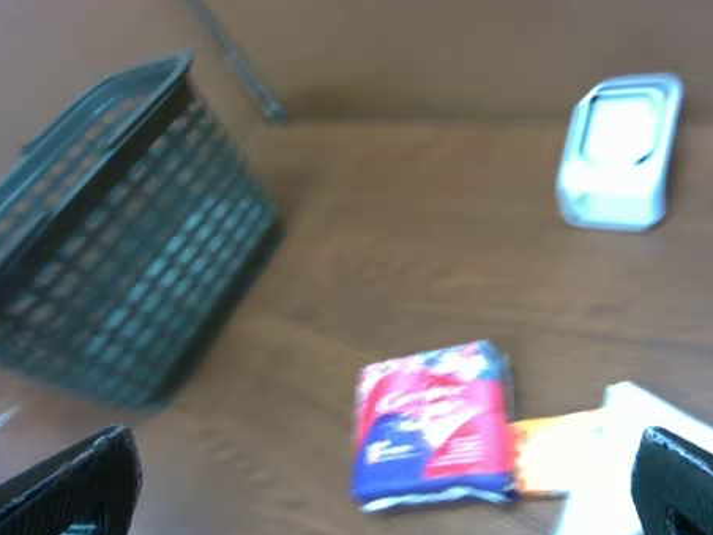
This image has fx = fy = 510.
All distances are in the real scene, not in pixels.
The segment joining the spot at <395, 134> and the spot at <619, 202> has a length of forty-two centimetres.
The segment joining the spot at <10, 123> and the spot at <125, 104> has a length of twenty-four centimetres.
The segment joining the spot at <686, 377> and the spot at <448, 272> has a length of twenty-six centimetres.
